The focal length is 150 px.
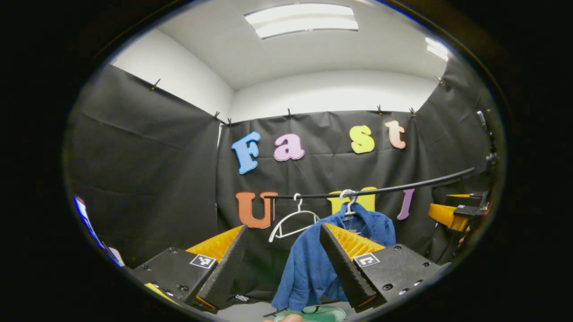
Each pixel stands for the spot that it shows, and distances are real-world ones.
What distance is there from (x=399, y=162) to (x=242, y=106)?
2.140 meters

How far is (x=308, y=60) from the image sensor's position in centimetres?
155.5

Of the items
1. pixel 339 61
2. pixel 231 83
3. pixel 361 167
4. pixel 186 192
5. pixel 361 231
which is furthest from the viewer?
pixel 231 83

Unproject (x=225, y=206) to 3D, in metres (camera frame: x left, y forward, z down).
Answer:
(0.403, 0.863, 0.326)

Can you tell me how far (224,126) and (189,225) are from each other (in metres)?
0.897

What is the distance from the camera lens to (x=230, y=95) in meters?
1.990

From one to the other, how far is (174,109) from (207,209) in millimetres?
762

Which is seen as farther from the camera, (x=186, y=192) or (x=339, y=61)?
(x=339, y=61)

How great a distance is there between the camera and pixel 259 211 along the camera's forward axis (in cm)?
83.5

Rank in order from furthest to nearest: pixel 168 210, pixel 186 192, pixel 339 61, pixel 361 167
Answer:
pixel 339 61, pixel 361 167, pixel 186 192, pixel 168 210

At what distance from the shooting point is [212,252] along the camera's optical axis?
0.268 feet

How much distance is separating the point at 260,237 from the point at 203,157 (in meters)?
0.697

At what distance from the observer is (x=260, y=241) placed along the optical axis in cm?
78.4

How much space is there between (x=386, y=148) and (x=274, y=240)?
3.268 ft

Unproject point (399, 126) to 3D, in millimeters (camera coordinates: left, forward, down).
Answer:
(-847, 776, -315)

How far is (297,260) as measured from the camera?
340 mm

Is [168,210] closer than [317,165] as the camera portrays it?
Yes

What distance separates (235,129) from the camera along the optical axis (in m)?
1.072

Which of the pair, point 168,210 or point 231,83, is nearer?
point 168,210

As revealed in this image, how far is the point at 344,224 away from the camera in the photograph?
0.392m

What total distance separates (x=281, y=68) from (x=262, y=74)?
31.5 cm

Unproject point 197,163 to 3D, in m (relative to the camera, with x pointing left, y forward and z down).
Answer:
(0.549, 0.777, -0.008)

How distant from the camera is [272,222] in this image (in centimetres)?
77.8
